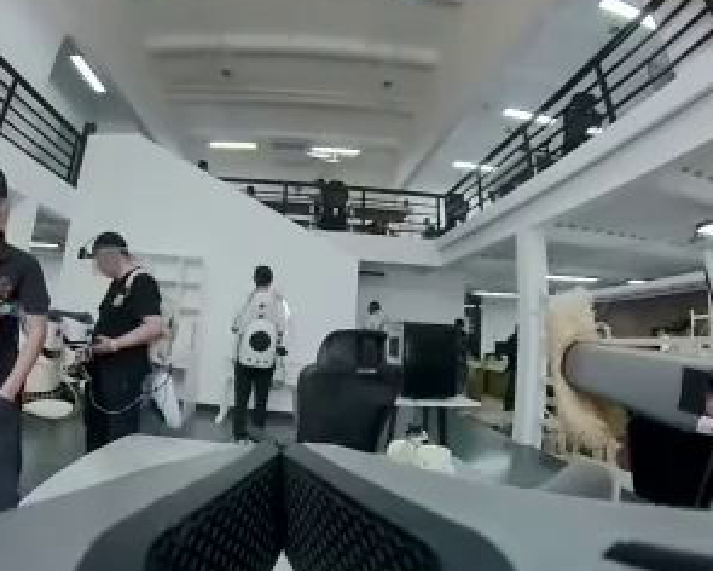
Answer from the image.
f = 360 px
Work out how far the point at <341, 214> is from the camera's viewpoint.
It's 638 centimeters away.
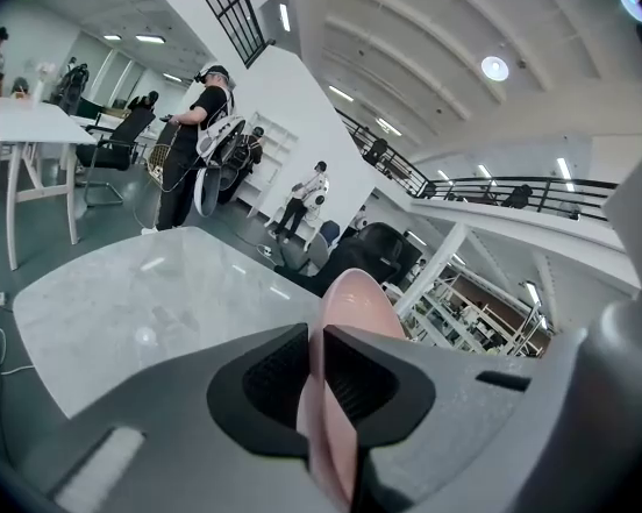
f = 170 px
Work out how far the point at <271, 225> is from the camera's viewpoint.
It's 362 centimeters away.
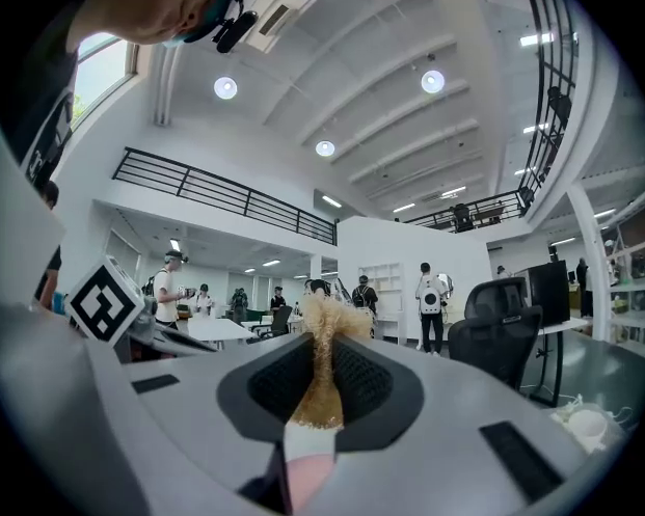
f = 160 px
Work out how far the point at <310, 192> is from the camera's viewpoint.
It's 492 centimeters away.
